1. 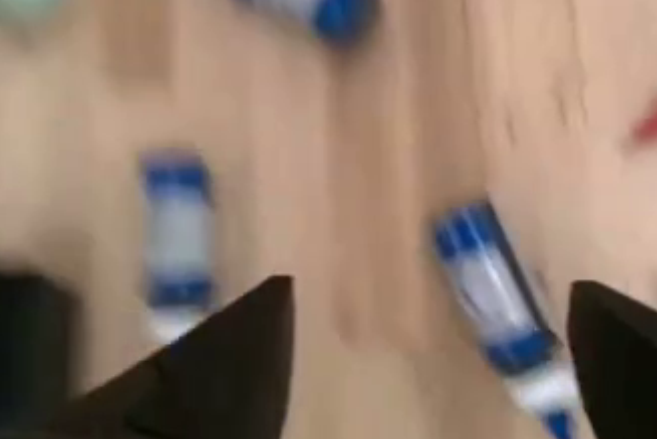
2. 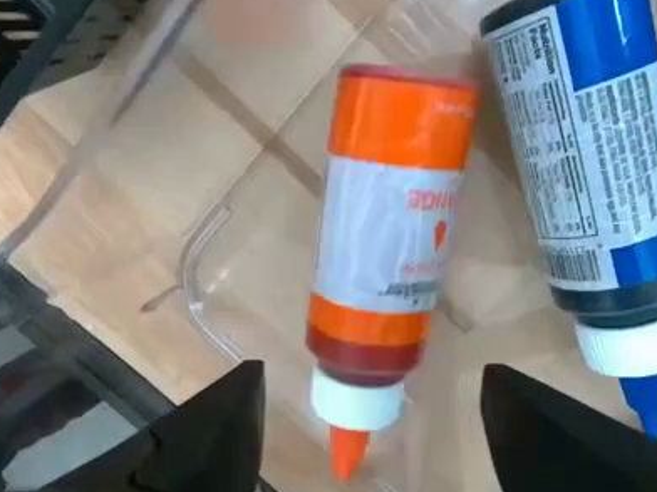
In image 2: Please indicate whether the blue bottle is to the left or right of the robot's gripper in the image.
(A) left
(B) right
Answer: B
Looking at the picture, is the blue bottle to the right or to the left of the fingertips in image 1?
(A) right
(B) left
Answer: A
